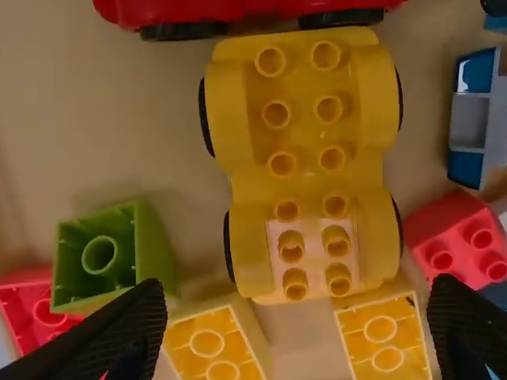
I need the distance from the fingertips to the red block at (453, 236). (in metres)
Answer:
0.071 m
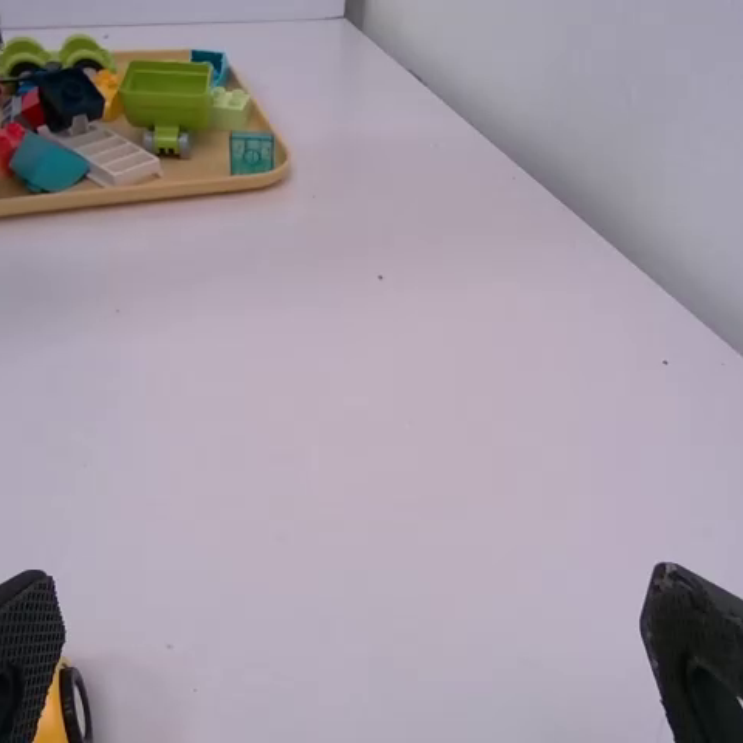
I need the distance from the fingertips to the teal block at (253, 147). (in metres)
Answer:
0.413 m
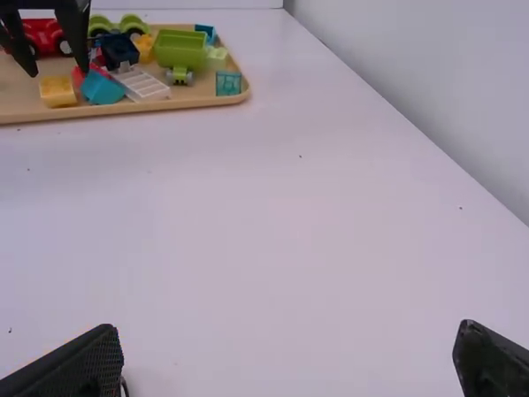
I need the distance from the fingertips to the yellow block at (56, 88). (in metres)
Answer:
0.423 m
